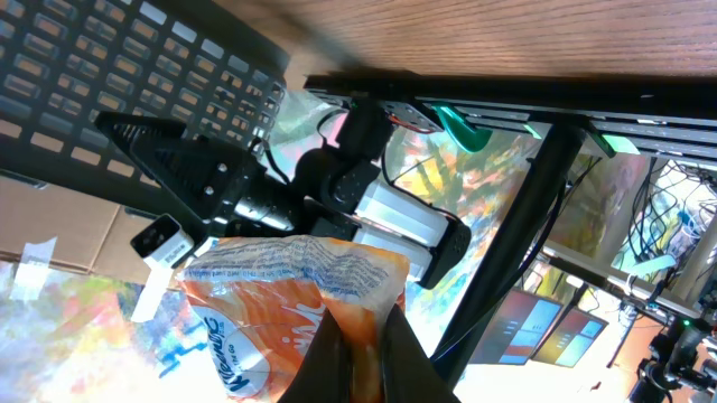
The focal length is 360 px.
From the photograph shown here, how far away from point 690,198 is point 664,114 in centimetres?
262.4

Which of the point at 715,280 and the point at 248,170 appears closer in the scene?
the point at 248,170

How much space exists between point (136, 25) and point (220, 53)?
9.4cm

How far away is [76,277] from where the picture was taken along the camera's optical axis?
0.85 meters

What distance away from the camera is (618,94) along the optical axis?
211 mm

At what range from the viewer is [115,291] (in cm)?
90.1

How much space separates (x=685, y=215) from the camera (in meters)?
2.12

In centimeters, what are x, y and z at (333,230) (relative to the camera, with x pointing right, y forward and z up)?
(-2.6, 43.3, -3.6)

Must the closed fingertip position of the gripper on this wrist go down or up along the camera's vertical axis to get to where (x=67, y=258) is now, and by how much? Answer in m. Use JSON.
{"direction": "down", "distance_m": 0.098}

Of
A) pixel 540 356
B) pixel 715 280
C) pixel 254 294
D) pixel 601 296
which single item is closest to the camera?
pixel 254 294

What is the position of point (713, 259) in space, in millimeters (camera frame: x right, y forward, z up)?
(1014, 1021, -169)

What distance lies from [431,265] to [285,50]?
0.39 metres

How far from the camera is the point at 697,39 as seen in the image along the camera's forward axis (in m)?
0.16

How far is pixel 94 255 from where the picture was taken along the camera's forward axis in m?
0.85

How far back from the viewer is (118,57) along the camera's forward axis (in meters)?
0.41

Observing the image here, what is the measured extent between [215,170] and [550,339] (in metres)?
2.01

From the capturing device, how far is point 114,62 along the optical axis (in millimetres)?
405

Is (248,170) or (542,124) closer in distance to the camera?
(542,124)

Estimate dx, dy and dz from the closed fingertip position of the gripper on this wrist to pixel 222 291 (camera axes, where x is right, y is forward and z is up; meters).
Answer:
(-0.040, 0.016, 0.007)

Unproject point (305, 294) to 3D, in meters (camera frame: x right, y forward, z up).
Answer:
(-0.014, 0.100, -0.026)

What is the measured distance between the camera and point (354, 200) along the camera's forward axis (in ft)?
1.44

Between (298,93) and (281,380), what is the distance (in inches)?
38.81

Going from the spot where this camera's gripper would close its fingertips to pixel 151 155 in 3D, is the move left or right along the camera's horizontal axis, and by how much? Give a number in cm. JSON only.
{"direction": "left", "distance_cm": 15.1}

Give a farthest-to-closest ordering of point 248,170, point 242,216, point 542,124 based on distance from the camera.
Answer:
1. point 242,216
2. point 248,170
3. point 542,124

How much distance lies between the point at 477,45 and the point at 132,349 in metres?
1.11

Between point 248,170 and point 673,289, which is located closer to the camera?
point 248,170

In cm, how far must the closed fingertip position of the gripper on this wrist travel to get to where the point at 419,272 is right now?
49.1
